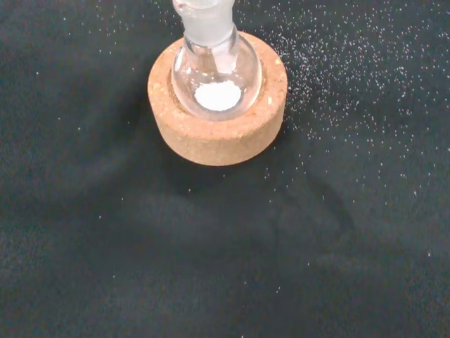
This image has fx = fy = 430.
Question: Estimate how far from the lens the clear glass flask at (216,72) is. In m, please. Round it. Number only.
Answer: 0.22

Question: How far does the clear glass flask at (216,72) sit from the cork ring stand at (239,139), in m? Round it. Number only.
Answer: 0.04

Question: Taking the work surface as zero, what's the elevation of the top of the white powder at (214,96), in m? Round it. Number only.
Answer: 0.04

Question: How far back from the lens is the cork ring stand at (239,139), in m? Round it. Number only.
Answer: 0.23

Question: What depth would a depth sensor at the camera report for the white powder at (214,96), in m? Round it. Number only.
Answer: 0.23

